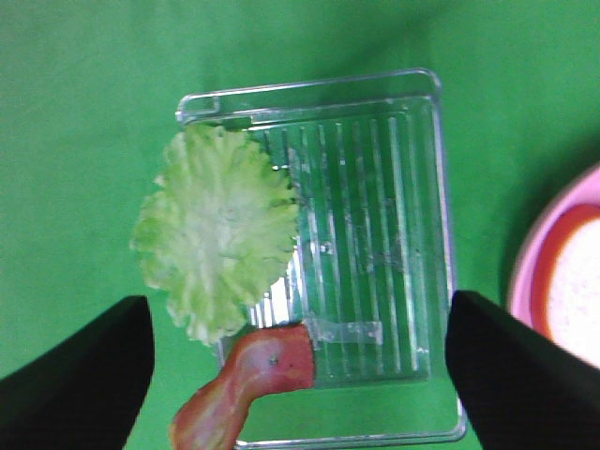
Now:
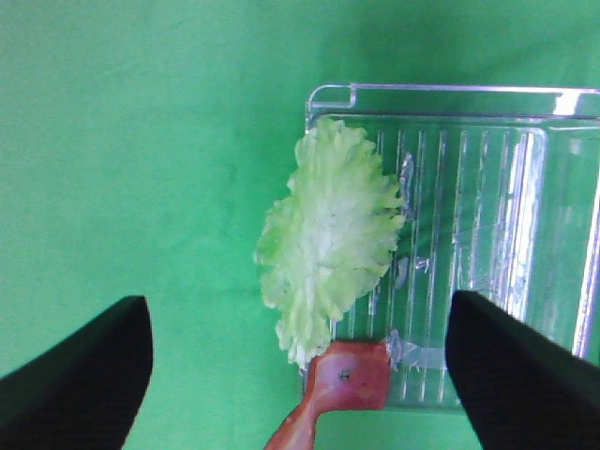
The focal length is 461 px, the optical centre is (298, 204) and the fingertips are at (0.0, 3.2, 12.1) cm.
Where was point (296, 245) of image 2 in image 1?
[181, 234]
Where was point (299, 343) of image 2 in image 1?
[199, 322]
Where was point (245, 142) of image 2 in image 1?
[151, 158]
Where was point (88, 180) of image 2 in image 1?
[19, 210]
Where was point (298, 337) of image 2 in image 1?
[196, 316]
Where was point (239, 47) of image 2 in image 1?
[131, 76]
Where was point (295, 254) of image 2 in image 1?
[180, 243]
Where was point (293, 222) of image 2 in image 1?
[172, 214]
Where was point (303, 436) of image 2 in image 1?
[221, 410]
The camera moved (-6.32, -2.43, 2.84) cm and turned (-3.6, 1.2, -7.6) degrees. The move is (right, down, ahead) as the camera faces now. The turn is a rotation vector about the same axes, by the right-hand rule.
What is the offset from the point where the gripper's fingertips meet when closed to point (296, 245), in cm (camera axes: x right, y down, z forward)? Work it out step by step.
Same point in image 1: (181, 234)
Lens distortion: small
Corrected for the turn = (181, 234) rotated by (3.6, -1.2, 7.6) degrees = (170, 189)
Shift in x = 170 - 296 = -126 px
Pixels from centre = 170 - 298 = -128 px
Depth = (focal length * move right - pixels from centre * move ahead) / shift = (461 * (-6.32) - (-128) * 2.84) / (-126) = (-2913.52 - (-363.52)) / (-126) = -2550 / (-126) = 20.2 cm
Right of the camera = (x - centre x) * depth / focal length = (296 - 298) * 20.2 / 461 = -0.1 cm
Down from the camera = (y - centre y) * depth / focal length = (245 - 204) * 20.2 / 461 = 1.8 cm
Offset = (right, down, depth) - fingertips = (-0.1, 1.8, 20.2) - (0.0, 3.2, 12.1) = (-0.1, -1.4, 8.1) cm
Between the fingers? no
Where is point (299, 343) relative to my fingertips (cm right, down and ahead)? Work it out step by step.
Same point in image 1: (199, 322)
Lens distortion: small
Corrected for the turn = (199, 322) rotated by (3.6, -1.2, 7.6) degrees = (177, 278)
Shift in x = 177 - 299 = -122 px
Pixels from centre = 177 - 298 = -121 px
Depth = (focal length * move right - pixels from centre * move ahead) / shift = (461 * (-6.32) - (-121) * 2.84) / (-122) = (-2913.52 - (-343.64)) / (-122) = -2569.88 / (-122) = 21.1 cm
Right of the camera = (x - centre x) * depth / focal length = (299 - 298) * 21.1 / 461 = 0.0 cm
Down from the camera = (y - centre y) * depth / focal length = (343 - 204) * 21.1 / 461 = 6.4 cm
Offset = (right, down, depth) - fingertips = (0.0, 6.4, 21.1) - (0.0, 3.2, 12.1) = (0.0, 3.2, 9.0) cm
Between the fingers? no
